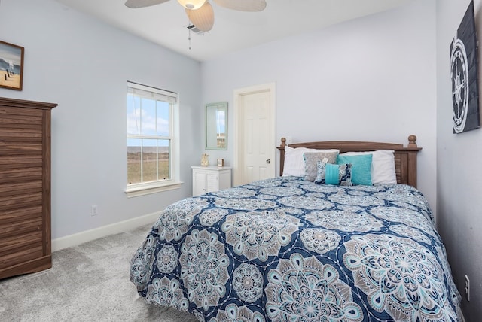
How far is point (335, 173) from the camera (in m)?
2.496
